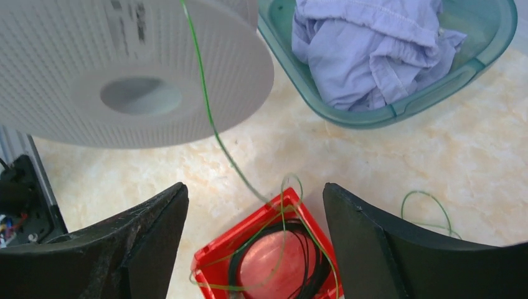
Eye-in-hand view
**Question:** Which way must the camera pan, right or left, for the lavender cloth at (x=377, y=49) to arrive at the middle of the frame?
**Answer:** Right

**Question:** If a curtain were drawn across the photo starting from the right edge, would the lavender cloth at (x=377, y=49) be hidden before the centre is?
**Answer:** Yes

